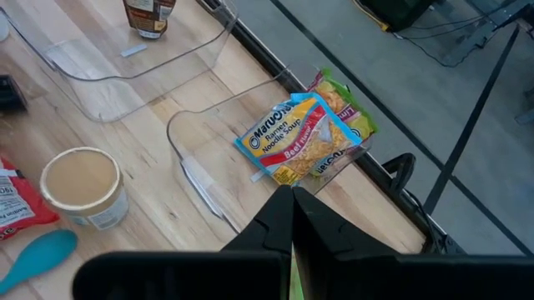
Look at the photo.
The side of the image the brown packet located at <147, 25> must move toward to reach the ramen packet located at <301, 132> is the right.
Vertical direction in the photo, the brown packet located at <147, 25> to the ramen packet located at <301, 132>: down.
